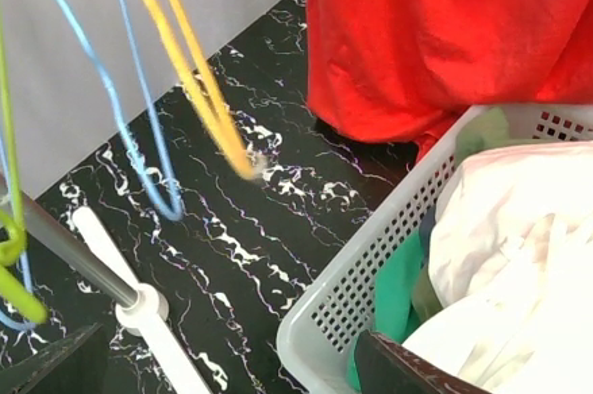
1. If the camera turned toward the green garment at column 395, row 319 and badly overshot, from which edge of the view would the green garment at column 395, row 319 leave, right or left?
left
2. If the robot was trying to centre the green garment at column 395, row 319, did its aim overshoot to the left?
yes
